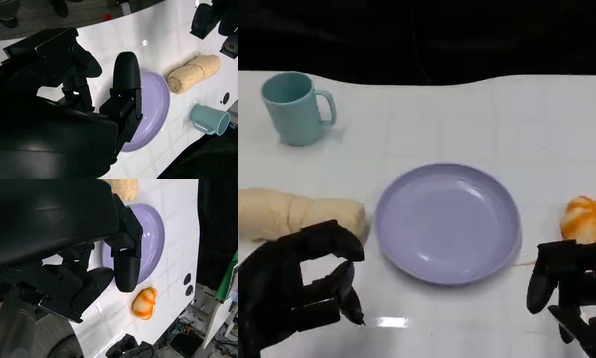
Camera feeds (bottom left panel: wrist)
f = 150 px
Hey, which is nearer the camera, the spot at (165,279) or the plate @ (153,235)? the plate @ (153,235)
Hey, which is nearer the camera, the spot at (115,288) or the spot at (230,310)? the spot at (115,288)
Hey, which is nearer the camera, the spot at (179,347) or the spot at (101,346)? the spot at (101,346)
Hey, which is nearer the camera, the spot at (98,300) or the spot at (108,343)? the spot at (98,300)
